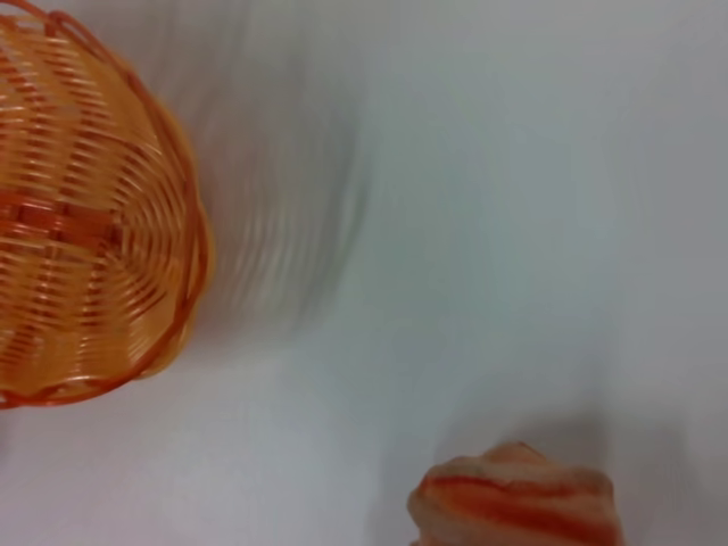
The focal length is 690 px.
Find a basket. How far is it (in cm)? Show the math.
Location: (107, 258)
Opposite edges: (106, 50), (106, 391)
Apparent size = 391 - 50 = 341 px
Actual size: about 11.2 cm
Depth = focal length * actual size / apparent size = 690 * 11.2 / 341 = 22.7 cm
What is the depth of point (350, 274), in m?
0.233
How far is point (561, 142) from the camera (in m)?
0.213
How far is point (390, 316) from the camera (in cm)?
22.8
